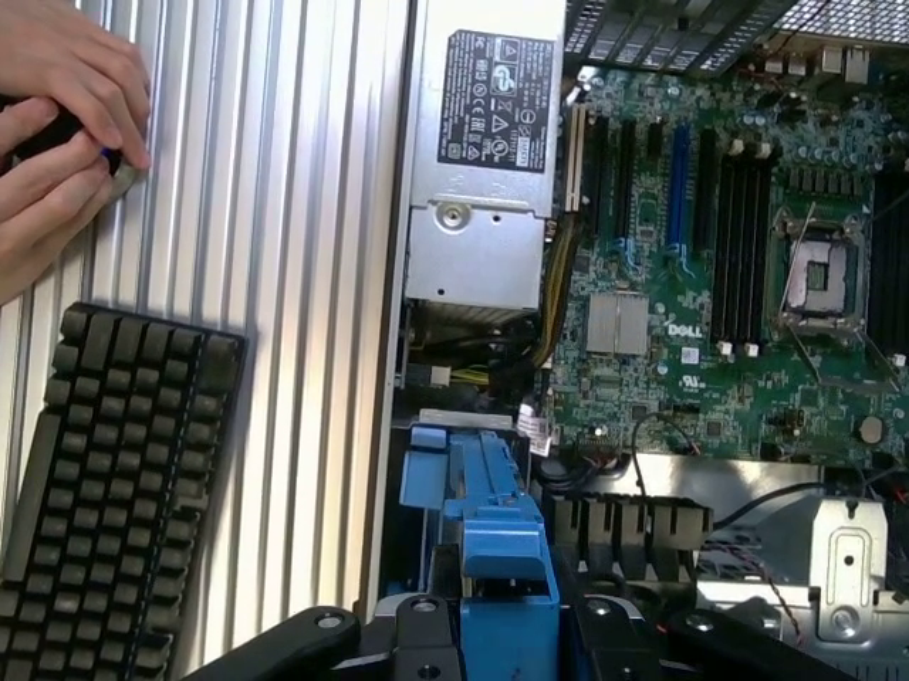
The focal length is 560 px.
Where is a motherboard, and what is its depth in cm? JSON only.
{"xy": [740, 283], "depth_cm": 40.9}
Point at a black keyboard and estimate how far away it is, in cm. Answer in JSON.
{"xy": [131, 429], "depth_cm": 36.9}
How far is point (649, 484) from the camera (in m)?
0.415
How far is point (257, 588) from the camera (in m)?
0.412
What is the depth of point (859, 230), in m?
0.417
